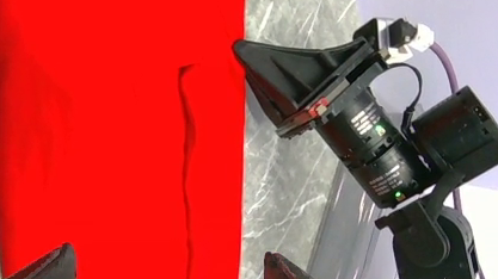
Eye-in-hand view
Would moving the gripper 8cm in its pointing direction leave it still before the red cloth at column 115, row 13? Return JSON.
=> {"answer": true}
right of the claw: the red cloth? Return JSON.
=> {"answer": false}
